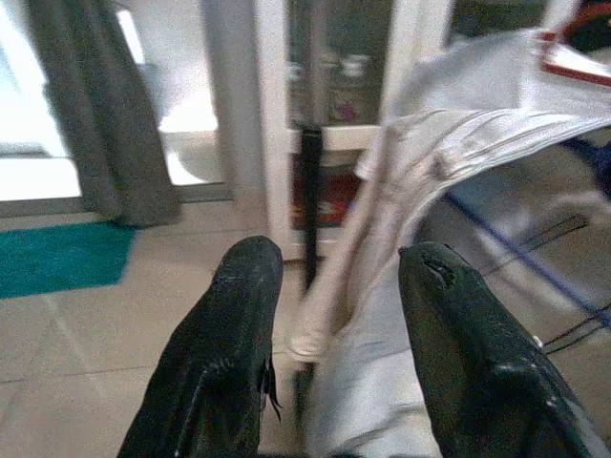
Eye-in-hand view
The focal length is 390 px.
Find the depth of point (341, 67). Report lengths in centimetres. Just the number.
95.6
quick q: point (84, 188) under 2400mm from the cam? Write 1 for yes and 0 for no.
1
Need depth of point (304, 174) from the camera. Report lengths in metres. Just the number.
0.413
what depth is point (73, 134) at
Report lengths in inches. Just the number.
41.9
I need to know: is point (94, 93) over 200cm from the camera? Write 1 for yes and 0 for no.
0
